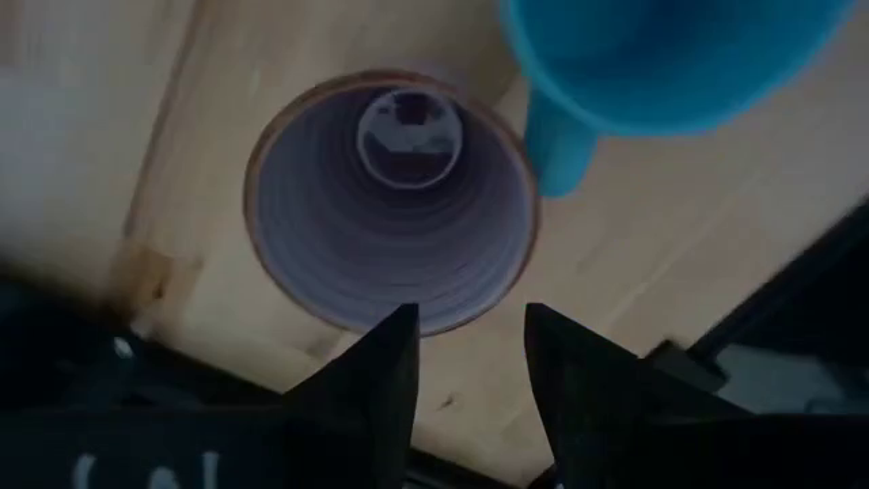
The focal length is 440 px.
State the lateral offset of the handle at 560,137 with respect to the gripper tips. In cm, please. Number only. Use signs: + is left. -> -2.5
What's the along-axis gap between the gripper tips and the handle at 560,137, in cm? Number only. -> 3.4
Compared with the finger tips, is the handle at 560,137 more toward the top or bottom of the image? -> top
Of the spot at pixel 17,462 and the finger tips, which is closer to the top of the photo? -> the finger tips
